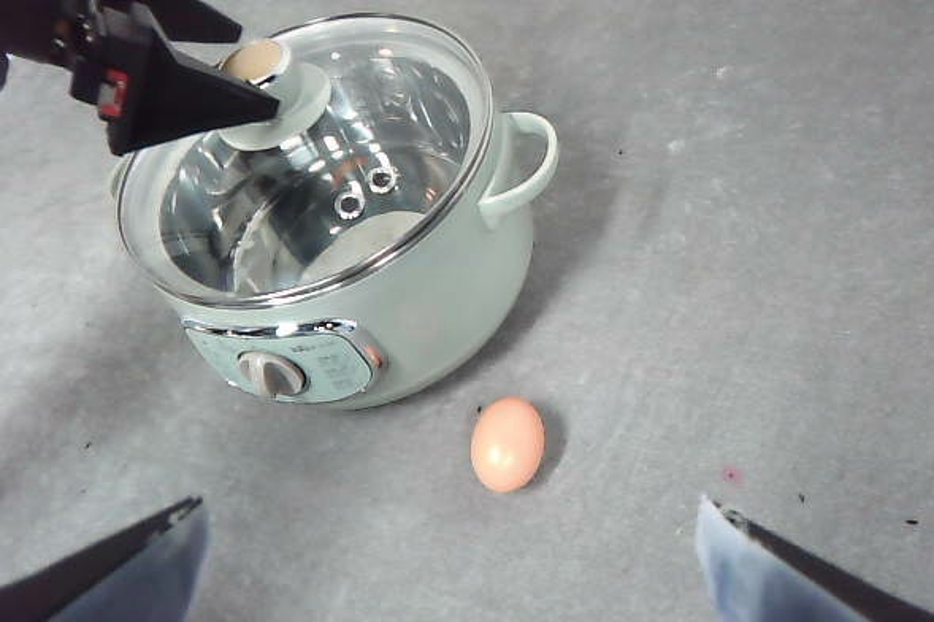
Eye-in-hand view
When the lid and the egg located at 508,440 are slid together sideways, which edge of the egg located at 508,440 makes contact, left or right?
Left
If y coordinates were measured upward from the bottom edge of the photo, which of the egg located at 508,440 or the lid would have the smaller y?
The egg
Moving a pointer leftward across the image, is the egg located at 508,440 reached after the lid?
No
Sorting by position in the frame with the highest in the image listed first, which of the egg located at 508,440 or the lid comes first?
The lid
